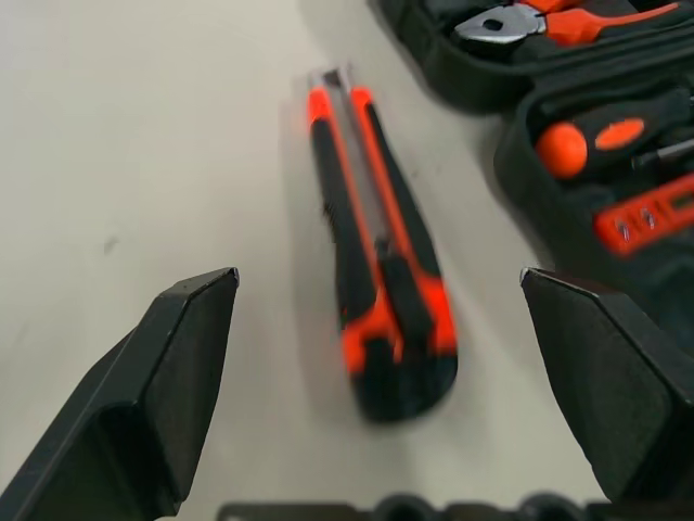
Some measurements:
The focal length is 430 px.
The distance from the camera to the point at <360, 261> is 14.5 cm.
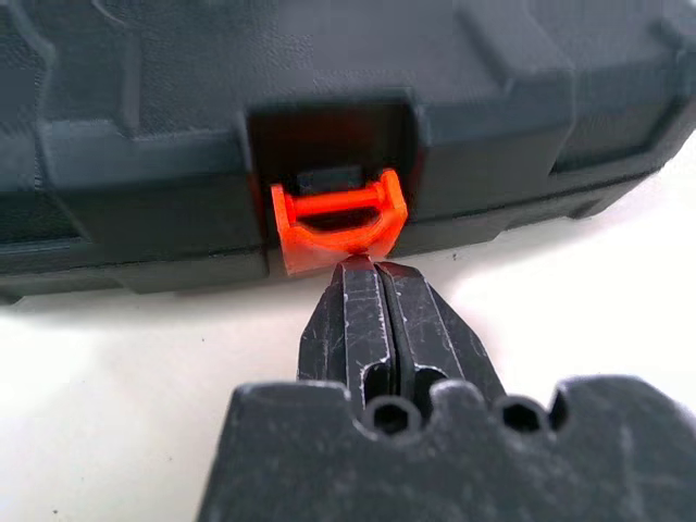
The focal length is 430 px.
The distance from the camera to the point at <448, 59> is 9.6 cm.
